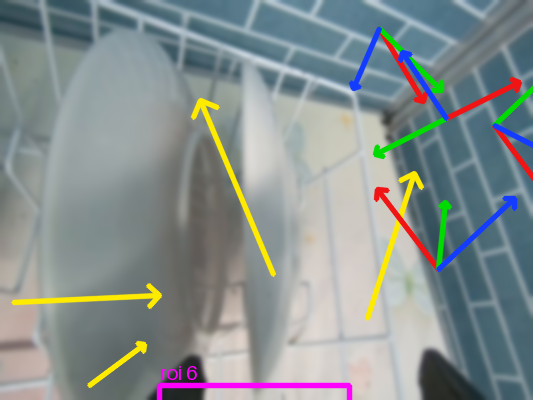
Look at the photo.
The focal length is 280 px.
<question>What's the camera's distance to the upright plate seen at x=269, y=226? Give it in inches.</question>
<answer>4.2in</answer>
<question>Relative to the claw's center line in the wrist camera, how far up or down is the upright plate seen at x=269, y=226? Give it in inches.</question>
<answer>up 1.3in</answer>
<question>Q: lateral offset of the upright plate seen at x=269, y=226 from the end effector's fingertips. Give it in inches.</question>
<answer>left 0.5in</answer>
